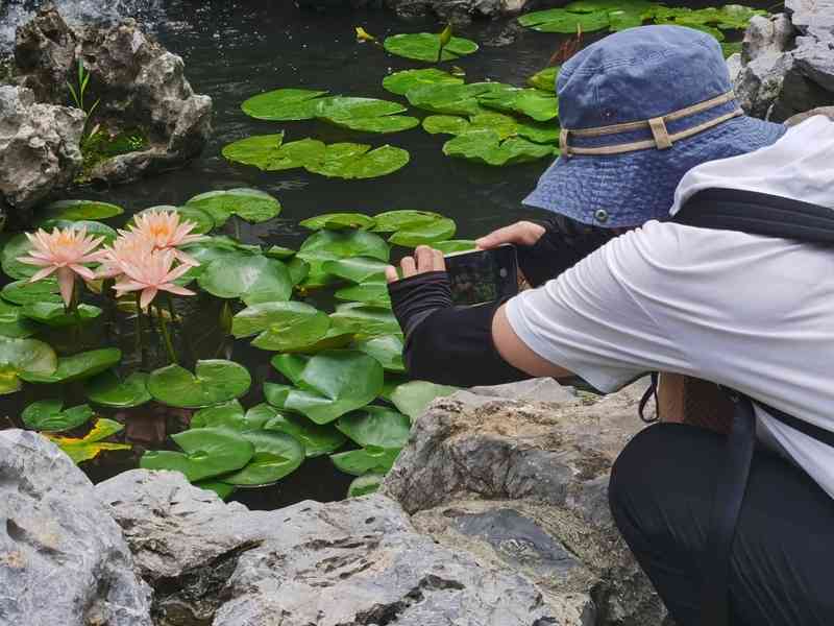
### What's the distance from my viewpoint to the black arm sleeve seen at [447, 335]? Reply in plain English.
In this image, the depth of the black arm sleeve seen at [447, 335] is roughly 2.097 metres.

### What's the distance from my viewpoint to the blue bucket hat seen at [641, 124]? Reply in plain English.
In this image, the depth of the blue bucket hat seen at [641, 124] is roughly 2.028 metres.

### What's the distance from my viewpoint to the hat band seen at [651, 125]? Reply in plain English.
In this image, the depth of the hat band seen at [651, 125] is roughly 2.023 metres.

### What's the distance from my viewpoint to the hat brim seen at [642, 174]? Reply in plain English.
In this image, the depth of the hat brim seen at [642, 174] is roughly 2.045 metres.

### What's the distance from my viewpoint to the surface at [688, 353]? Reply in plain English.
In this image, the depth of the surface at [688, 353] is roughly 1.924 metres.

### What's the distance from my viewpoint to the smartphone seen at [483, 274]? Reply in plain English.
In this image, the depth of the smartphone seen at [483, 274] is roughly 2.299 metres.

